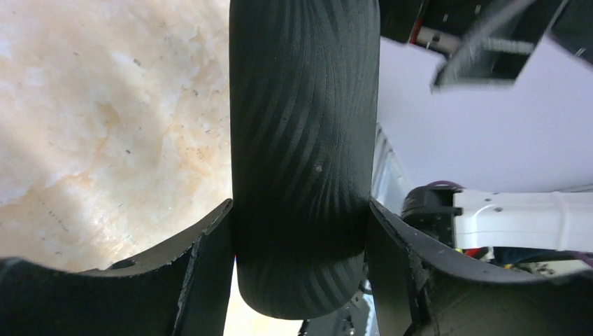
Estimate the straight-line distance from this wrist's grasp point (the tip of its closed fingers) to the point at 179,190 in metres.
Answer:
0.15

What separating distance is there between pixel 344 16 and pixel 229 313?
25.1 cm

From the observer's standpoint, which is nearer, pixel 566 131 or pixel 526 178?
pixel 566 131

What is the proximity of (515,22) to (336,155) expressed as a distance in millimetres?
149

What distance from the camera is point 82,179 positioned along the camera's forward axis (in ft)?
0.66

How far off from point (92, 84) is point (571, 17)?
356mm

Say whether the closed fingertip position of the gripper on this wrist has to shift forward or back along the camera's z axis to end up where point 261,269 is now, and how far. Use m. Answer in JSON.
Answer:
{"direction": "back", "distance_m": 0.019}

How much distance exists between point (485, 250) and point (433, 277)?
373 millimetres

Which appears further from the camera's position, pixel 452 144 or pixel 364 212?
pixel 452 144

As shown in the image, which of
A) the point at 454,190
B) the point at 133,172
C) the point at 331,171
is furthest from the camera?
the point at 454,190

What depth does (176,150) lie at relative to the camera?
0.26 metres

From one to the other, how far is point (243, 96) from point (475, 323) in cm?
9.8

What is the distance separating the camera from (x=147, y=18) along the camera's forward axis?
0.27 m

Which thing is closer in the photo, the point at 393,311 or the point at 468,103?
the point at 393,311

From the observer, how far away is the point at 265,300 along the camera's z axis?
0.13 meters

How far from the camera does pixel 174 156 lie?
0.26 m

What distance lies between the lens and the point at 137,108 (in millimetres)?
244

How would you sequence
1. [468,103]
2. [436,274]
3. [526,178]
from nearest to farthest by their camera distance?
[436,274] < [468,103] < [526,178]

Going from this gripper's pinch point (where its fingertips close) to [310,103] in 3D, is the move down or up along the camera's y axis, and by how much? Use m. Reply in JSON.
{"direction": "up", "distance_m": 0.043}

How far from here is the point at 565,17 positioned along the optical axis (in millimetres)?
222

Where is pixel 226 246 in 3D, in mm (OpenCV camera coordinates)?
(-29, 30, 117)

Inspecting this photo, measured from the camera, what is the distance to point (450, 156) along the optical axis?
0.69m

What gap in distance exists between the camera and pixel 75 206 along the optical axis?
0.19m

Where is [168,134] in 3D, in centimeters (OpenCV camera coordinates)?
(-11.5, -2.9, 26.0)

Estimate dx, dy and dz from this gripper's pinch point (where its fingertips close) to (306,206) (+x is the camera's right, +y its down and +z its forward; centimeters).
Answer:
(0.2, -0.4, -2.8)

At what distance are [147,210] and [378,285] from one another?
0.607ft

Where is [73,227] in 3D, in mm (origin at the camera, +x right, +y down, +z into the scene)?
(-145, 37, 189)
